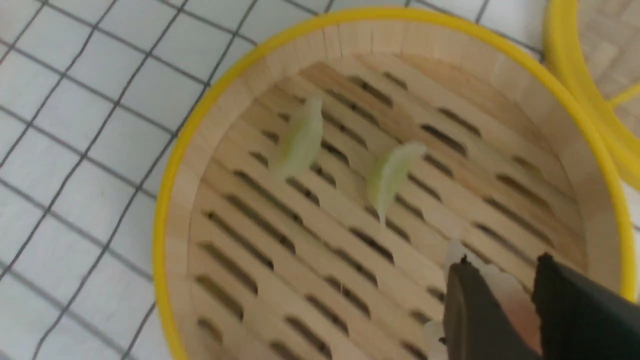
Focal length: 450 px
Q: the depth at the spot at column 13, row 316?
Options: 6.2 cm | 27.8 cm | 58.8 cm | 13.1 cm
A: 27.8 cm
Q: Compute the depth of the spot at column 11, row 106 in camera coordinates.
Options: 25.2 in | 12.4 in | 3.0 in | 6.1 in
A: 12.4 in
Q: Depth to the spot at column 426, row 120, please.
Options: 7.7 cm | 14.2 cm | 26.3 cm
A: 26.3 cm
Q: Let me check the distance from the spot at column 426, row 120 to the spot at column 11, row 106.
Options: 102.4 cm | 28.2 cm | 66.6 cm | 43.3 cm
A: 28.2 cm
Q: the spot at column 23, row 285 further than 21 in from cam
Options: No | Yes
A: No
